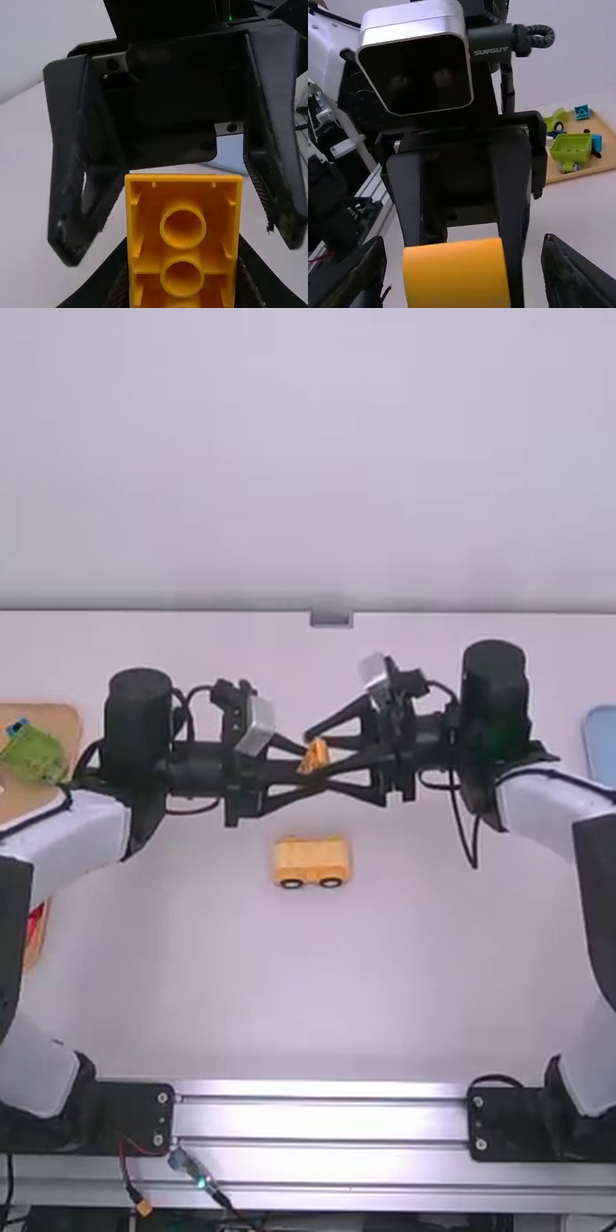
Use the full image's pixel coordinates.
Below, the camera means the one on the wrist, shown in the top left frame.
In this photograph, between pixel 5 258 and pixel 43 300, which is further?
pixel 5 258

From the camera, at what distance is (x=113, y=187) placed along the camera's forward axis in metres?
0.116

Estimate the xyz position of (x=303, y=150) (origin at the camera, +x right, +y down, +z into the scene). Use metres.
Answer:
(0.355, -0.008, 0.570)

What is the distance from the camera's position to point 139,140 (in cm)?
14.1

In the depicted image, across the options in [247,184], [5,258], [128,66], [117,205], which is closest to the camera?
[128,66]

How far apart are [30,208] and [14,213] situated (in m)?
0.018

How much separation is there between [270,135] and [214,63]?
0.053 meters

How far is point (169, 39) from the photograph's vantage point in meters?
0.115

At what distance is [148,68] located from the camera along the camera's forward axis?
0.117 metres

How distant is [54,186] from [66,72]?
51mm

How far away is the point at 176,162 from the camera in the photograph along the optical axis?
0.479 ft

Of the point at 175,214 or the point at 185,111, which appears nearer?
the point at 175,214

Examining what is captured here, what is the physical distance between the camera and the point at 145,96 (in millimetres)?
126

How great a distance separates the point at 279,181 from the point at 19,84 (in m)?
0.693

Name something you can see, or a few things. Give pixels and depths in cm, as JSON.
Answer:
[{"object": "block", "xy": [182, 242], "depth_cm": 7.3}]

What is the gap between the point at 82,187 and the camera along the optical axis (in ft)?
0.279

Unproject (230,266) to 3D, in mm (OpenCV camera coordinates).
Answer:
(23, 34, 74)

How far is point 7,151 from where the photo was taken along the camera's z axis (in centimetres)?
44.7
